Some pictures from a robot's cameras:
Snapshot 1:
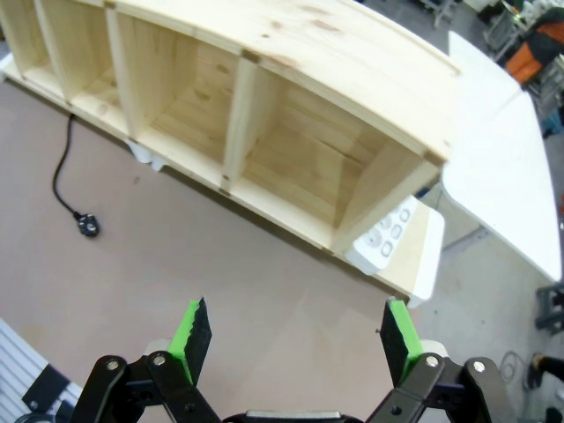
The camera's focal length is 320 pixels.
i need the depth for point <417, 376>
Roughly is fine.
approximately 8cm
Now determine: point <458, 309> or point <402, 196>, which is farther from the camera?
point <458, 309>
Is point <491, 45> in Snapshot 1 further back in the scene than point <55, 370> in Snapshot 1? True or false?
true
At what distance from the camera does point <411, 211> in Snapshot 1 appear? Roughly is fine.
approximately 56cm
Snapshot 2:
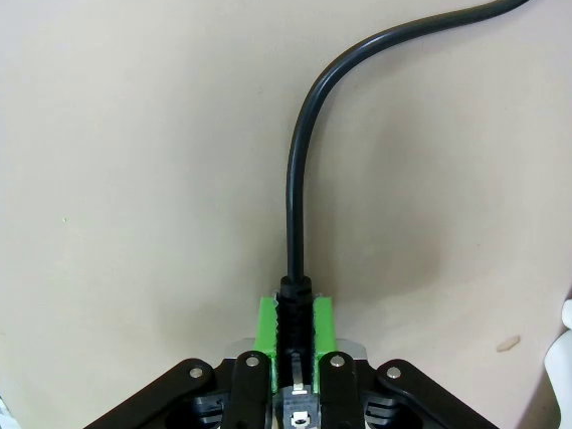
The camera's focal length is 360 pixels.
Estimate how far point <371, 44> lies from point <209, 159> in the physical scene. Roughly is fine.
approximately 8cm
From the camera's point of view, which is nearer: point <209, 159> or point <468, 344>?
point <209, 159>
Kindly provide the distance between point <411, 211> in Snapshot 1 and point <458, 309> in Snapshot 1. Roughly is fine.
approximately 151cm
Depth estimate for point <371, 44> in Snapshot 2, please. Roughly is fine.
approximately 12cm
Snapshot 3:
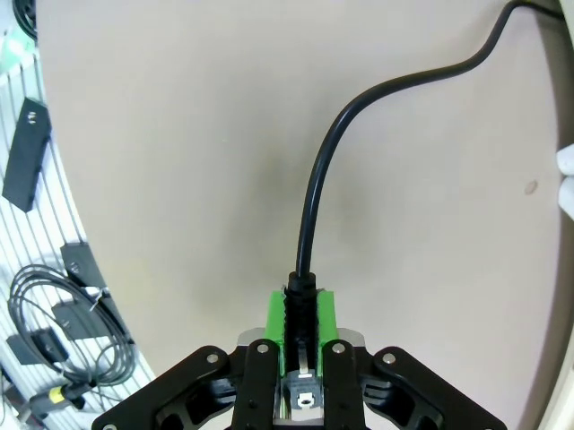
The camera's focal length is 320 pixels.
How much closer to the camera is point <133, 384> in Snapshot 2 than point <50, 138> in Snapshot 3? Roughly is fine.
15cm
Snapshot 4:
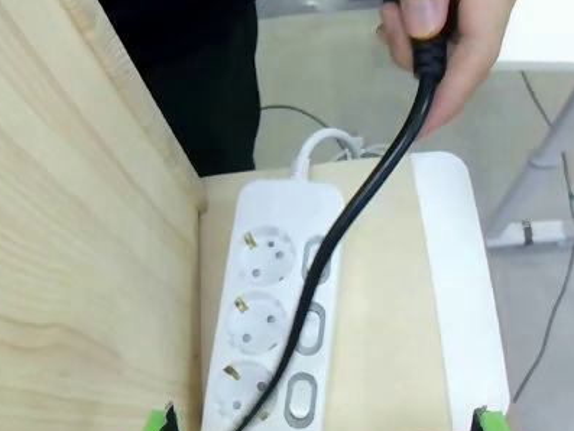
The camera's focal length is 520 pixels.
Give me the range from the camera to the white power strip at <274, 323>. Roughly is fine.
approximately 30cm
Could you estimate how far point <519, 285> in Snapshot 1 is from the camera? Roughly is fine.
approximately 192cm
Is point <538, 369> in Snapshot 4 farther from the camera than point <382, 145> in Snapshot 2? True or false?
true
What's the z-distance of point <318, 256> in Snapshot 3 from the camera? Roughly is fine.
approximately 23cm
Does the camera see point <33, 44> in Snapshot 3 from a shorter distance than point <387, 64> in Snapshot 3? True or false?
false
